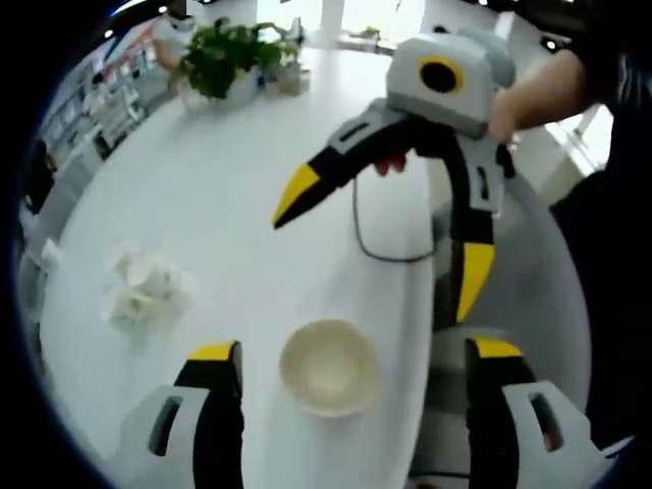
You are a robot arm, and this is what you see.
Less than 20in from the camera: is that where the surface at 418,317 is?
Yes.
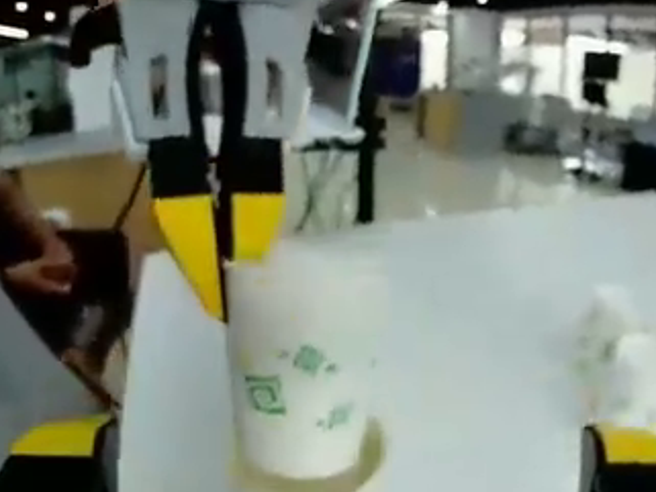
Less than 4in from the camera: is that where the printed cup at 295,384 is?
No.
